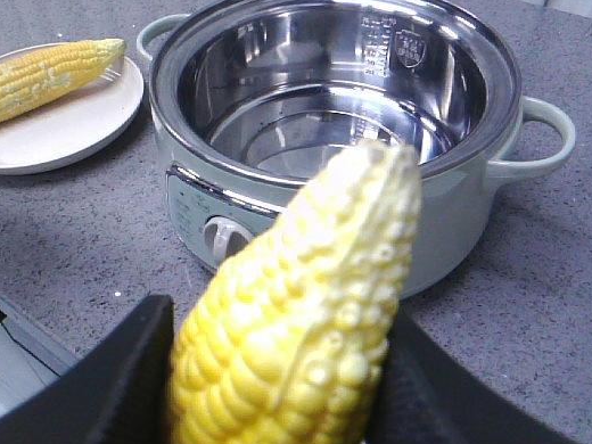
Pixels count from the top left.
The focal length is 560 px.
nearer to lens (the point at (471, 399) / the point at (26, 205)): The point at (471, 399)
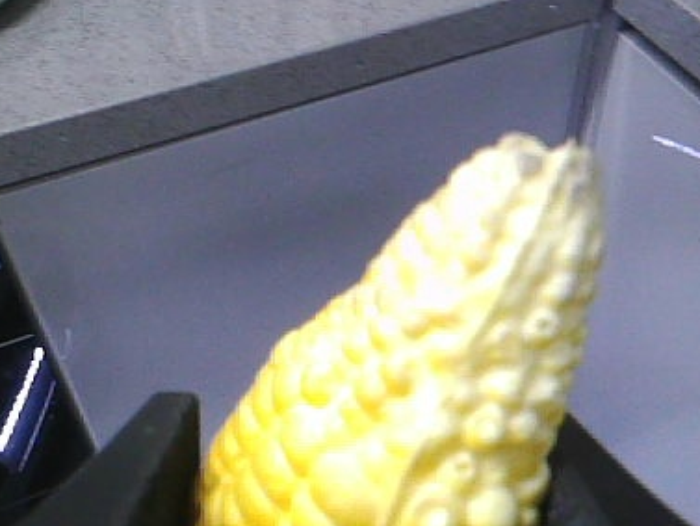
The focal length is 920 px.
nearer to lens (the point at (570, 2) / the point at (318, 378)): The point at (318, 378)
